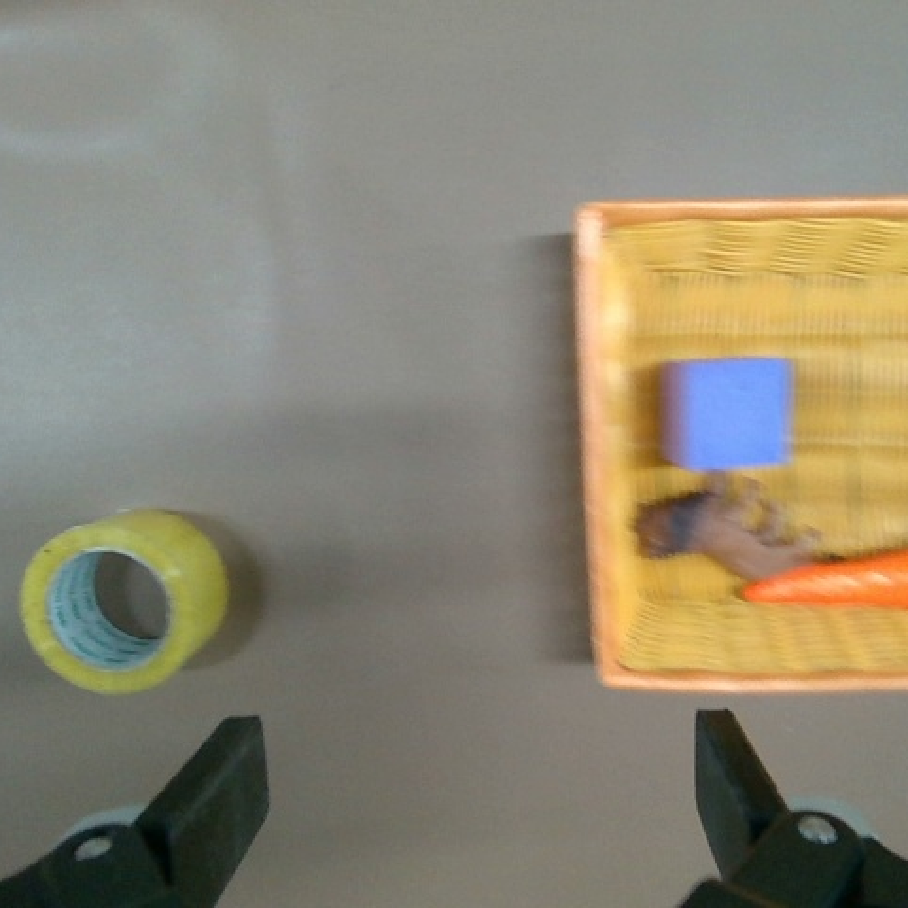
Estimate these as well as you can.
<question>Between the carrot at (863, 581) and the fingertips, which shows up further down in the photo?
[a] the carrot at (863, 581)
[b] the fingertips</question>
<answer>b</answer>
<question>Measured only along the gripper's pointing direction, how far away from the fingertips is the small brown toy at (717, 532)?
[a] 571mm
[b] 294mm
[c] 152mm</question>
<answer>b</answer>
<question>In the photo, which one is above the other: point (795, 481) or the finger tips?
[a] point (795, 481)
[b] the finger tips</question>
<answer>a</answer>
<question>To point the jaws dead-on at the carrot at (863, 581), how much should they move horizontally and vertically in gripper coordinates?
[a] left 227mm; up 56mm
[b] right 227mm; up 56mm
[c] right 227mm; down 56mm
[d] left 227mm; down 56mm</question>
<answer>c</answer>
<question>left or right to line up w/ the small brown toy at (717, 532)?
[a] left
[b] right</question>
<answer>b</answer>
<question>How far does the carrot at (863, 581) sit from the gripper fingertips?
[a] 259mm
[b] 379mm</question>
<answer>b</answer>
